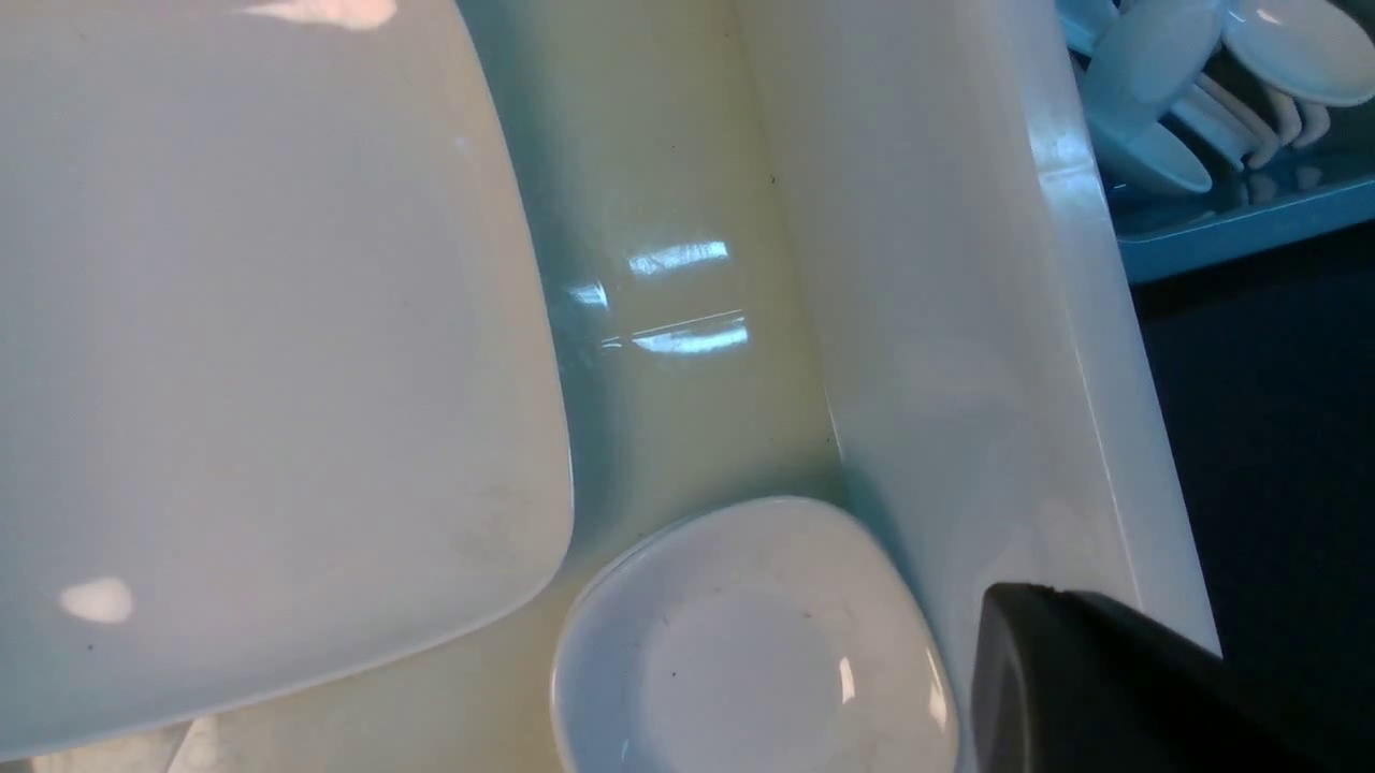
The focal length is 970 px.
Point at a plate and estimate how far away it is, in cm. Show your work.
Position in the image: (747, 661)
Opposite edges: (561, 635), (929, 635)
Size in the image = 929 - 561 = 368 px
True size ~ 12.5 cm
Distance from the camera = focal length * true size / size in the image = 970 * 12.5 / 368 = 32.9 cm
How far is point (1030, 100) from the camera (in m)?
0.22
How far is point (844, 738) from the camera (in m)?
0.34
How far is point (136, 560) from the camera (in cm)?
31.4
